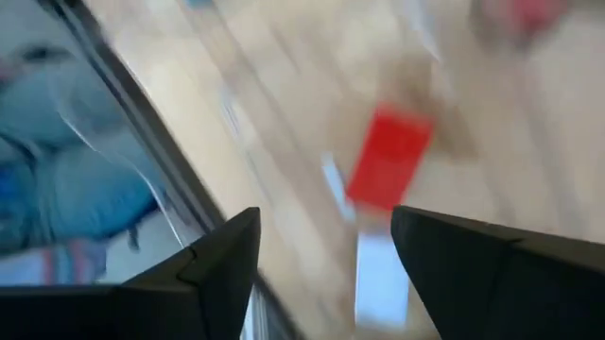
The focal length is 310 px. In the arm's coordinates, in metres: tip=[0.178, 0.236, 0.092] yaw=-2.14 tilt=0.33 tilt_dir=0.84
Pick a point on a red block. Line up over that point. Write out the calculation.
Red block: at (389, 157)
Spot straight below the gripper: (364, 160)
Error right in the image: about 0.015 m
Error up in the image: about 0.002 m
Image right, in the arm's axes = (cos(yaw), sin(yaw)) = (cos(-2.14), sin(-2.14)) = (-0.539, -0.842)
Image up, in the arm's axes = (-sin(yaw), cos(yaw)) = (0.842, -0.539)
Move = error right * image right + error up * image up = 0.015 * (-0.539, -0.842) + 0.002 * (0.842, -0.539) = (-0.006, -0.014) m
Goal = tip + move = (0.178, 0.236) + (-0.006, -0.014) = (0.172, 0.222) m
Distance to move = sqrt((-0.006)^2 + (-0.014)^2) = 0.015 m
Already lined up (within 0.02 m)? 0.015 < 0.02, so yes
